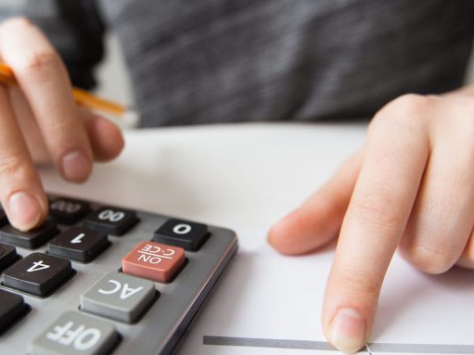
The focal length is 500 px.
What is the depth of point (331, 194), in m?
0.158
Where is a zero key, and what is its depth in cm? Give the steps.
Pixel: (182, 234)
Edges: (154, 233), (209, 235)
Apparent size = sqrt((209 - 154)^2 + (235 - 233)^2) = 55 px
Physical size ≈ 1.5 cm
Distance from the camera = focal length * physical size / apparent size = 500 * 1.5 / 55 = 13.6 cm
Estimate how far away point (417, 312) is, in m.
0.128
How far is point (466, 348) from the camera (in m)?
0.116
